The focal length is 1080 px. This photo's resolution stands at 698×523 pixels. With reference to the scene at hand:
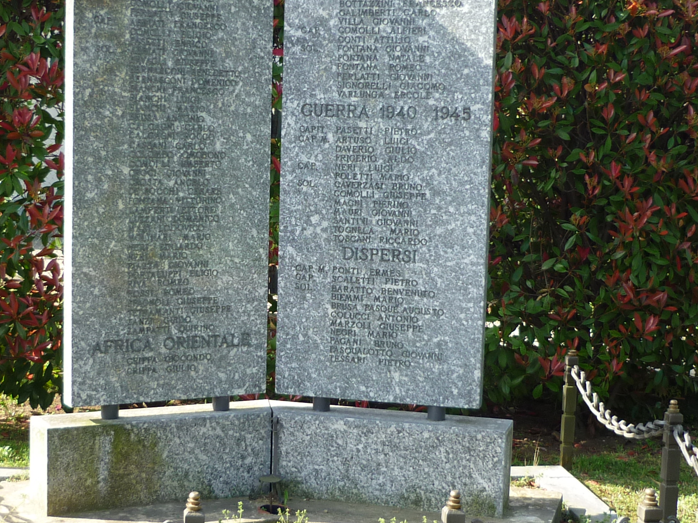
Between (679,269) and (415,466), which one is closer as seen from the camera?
(415,466)

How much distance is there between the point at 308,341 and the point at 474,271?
43.2 inches

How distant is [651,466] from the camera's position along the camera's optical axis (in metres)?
8.33

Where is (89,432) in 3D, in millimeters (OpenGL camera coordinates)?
(-1452, -958, -5981)

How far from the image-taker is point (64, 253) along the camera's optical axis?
5.99 m

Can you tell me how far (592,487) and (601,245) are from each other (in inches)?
75.3

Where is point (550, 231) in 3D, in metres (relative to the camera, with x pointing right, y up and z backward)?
(1.60, 0.23, -8.69)

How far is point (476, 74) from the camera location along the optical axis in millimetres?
6190

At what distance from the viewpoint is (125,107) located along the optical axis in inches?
237

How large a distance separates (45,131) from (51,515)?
10.6 ft

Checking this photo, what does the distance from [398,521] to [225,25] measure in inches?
119

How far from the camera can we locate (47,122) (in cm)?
799

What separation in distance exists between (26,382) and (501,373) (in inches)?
147

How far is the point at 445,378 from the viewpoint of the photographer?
6344 mm

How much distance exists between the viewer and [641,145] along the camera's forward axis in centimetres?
830

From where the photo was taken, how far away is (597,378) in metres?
8.68

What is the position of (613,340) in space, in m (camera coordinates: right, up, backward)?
(2.09, -0.63, -8.62)

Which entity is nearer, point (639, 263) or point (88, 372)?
point (88, 372)

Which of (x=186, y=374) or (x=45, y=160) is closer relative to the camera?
(x=186, y=374)

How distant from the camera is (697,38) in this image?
8.36 metres

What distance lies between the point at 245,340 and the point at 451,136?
1731 mm
